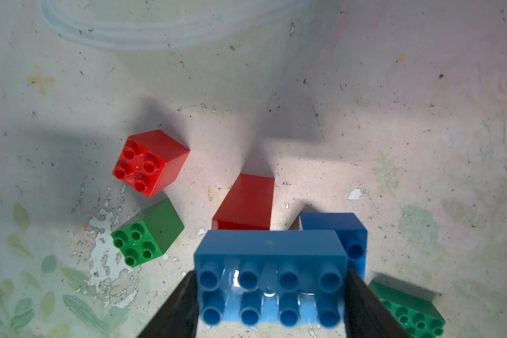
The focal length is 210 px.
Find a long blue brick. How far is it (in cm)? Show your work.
Position in the image: (270, 277)
Edges: (197, 278), (345, 278)
Size in the image = 345 − 197 = 148 px
Actual size ≈ 5.4 cm
Depth = focal length × actual size ÷ size in the image = 210 × 5.4 ÷ 148 = 7.7 cm
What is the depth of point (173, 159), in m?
0.161
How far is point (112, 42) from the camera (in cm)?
18.1
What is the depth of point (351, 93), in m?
0.172
